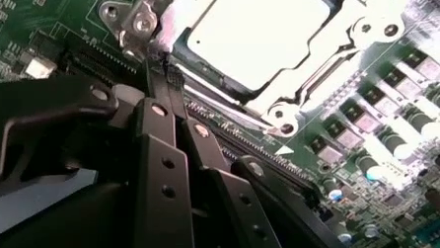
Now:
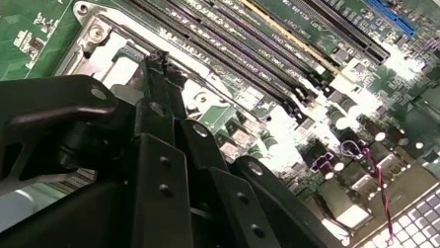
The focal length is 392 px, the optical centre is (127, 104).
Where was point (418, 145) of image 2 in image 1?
out of view
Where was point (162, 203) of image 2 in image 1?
on the gripper
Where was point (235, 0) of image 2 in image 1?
out of view
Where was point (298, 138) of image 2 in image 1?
out of view
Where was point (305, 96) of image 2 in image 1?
out of view
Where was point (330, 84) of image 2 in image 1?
out of view
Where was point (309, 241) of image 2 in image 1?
on the gripper
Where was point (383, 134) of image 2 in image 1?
out of view
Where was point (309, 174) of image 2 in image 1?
out of view
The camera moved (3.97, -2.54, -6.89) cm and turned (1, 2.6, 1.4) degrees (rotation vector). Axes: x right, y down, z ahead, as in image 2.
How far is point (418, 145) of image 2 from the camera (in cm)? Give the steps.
In image 1: out of view, so can't triangulate
Depth by eye ≈ 23.0 cm
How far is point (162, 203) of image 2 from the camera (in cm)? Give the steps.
In image 1: it moves with the camera, so can't triangulate
Depth by eye ≈ 7.9 cm
